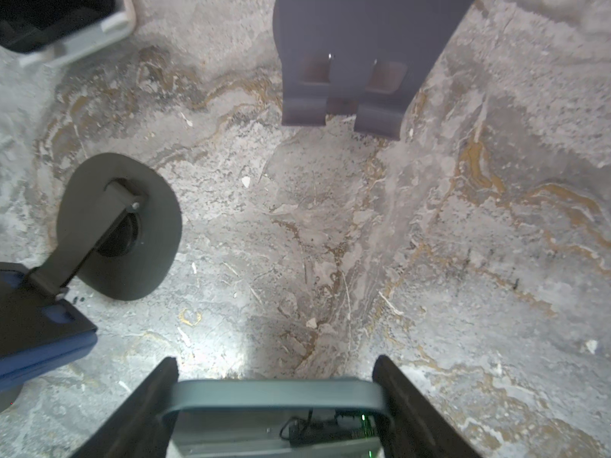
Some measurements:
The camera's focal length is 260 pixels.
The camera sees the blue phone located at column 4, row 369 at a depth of 7.8 cm.
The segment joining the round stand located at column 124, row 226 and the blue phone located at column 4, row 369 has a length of 8.1 cm.
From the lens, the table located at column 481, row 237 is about 14.8 cm away.
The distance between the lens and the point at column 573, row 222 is 14.8 cm.
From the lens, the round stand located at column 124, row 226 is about 14.3 cm away.
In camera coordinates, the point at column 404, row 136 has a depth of 14.4 cm.
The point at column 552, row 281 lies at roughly 15.0 cm from the camera.
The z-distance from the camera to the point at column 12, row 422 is 16.1 cm.
